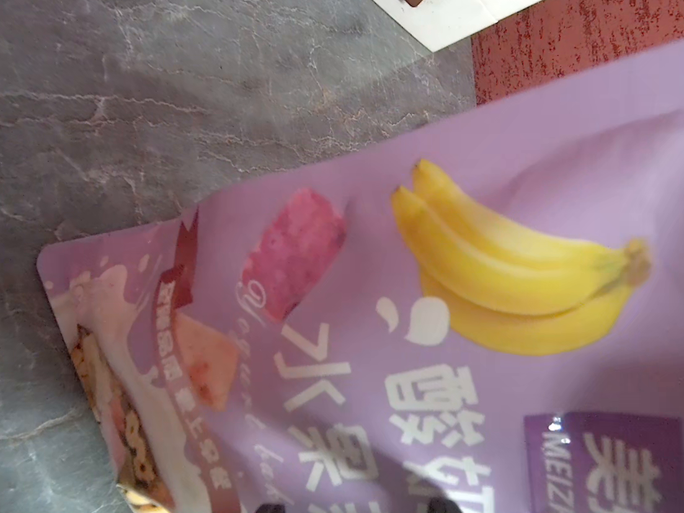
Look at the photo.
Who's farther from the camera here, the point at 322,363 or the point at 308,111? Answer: the point at 308,111
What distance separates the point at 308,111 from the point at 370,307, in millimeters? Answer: 250 millimeters
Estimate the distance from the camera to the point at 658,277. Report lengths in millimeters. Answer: 62 millimeters
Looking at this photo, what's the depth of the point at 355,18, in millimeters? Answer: 382 millimeters
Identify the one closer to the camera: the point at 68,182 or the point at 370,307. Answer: the point at 370,307
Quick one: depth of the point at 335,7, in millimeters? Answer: 359 millimeters
